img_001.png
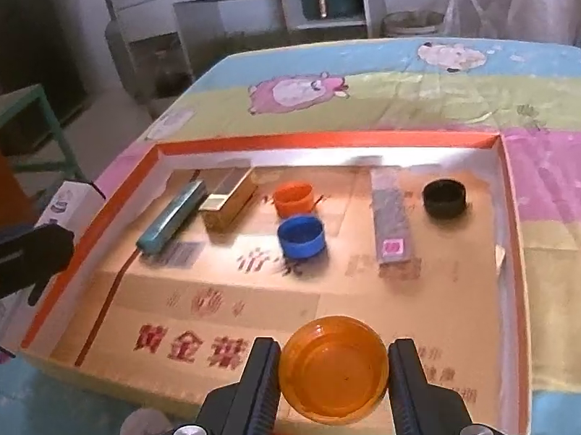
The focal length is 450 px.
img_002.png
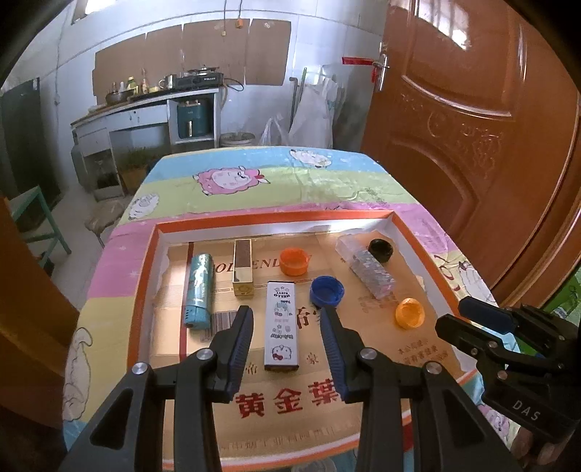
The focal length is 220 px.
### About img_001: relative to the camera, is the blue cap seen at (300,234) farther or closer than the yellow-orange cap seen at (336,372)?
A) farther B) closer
A

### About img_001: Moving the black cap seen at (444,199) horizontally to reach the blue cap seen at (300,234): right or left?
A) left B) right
A

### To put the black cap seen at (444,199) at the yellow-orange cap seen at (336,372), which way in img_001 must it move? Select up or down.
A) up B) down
B

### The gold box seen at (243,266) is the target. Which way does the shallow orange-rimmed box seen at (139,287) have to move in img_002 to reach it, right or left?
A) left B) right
B

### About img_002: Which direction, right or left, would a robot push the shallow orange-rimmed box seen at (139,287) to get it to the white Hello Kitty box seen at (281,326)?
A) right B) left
A

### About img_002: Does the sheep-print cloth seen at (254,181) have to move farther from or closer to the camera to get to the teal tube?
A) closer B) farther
A

